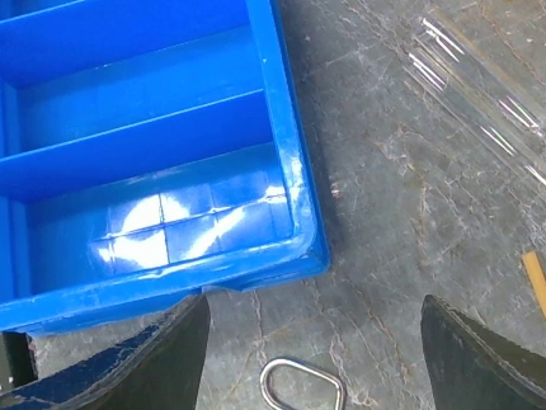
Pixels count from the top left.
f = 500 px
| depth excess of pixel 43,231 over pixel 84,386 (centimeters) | 24.0 |
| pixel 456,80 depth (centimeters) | 29.3 |
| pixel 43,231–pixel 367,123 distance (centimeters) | 21.3 |
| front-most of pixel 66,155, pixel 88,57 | pixel 66,155 |
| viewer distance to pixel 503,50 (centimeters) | 29.2 |
